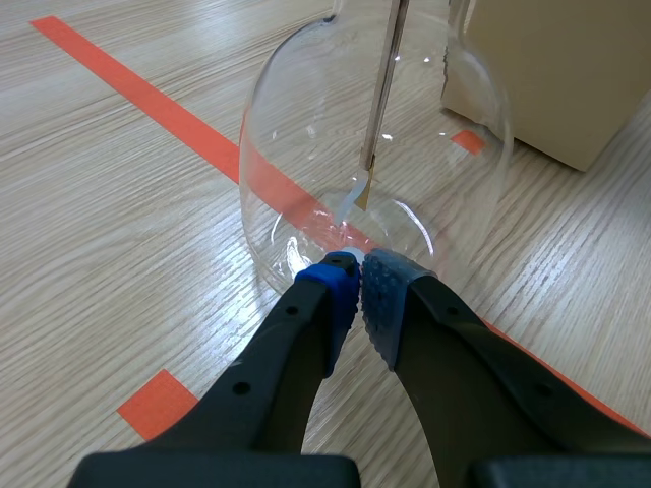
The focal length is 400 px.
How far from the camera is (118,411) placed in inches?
5.43

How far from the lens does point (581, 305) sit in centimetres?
17.2

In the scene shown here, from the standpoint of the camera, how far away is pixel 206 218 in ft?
0.64

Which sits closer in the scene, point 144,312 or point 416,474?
point 416,474

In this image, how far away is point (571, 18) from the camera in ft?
0.62

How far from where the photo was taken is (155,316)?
0.16 meters

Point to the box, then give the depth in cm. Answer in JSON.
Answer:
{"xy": [549, 71], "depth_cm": 20.8}

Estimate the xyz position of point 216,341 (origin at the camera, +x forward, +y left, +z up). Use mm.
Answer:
(155, 44, -34)

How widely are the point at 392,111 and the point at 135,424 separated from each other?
21.8 cm

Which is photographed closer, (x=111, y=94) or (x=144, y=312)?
(x=144, y=312)

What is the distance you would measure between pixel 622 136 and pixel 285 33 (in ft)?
0.82

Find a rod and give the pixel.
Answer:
[386,82]

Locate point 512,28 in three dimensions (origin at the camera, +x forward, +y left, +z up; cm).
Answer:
(20.9, -9.6, 11.8)

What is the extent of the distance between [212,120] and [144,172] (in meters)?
0.06

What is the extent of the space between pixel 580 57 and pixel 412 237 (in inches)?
4.86

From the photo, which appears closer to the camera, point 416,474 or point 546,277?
point 416,474

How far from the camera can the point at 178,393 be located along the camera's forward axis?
142 millimetres

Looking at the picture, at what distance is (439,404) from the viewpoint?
0.291 ft

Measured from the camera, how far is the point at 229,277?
17.4 cm
